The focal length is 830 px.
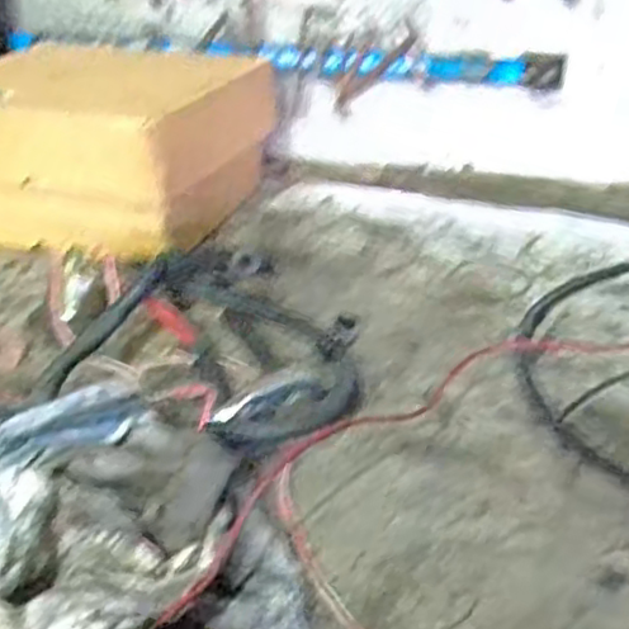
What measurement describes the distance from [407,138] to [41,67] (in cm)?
35.4

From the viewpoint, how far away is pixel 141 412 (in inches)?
19.39

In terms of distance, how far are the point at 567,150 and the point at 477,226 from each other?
110 mm

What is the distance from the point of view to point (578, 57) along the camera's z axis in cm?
75.6

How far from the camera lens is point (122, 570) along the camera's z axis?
0.409m

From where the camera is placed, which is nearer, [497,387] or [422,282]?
[497,387]

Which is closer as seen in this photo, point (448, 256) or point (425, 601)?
point (425, 601)

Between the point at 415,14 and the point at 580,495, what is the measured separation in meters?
0.481

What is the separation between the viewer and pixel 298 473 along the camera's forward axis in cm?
51.4

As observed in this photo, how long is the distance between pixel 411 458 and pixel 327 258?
29.6 cm

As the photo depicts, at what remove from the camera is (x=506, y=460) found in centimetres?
52.4

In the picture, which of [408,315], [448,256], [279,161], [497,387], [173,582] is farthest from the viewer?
[279,161]

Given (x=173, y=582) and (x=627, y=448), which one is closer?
(x=173, y=582)

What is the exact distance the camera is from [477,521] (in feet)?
1.582

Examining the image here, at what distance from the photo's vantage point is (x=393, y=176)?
873mm

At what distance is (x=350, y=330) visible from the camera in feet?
2.106

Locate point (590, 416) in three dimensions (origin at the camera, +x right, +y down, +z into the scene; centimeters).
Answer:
(18.8, 7.0, 56.1)

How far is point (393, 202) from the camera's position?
0.868 m

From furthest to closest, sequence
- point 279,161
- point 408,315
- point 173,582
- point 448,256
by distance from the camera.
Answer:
point 279,161, point 448,256, point 408,315, point 173,582

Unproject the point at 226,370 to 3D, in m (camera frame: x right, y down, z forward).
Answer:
(-0.066, 0.042, 0.616)

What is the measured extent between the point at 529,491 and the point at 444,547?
2.75 inches

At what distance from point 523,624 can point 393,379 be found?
0.704ft

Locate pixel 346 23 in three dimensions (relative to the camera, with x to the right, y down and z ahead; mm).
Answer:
(31, -276, 804)
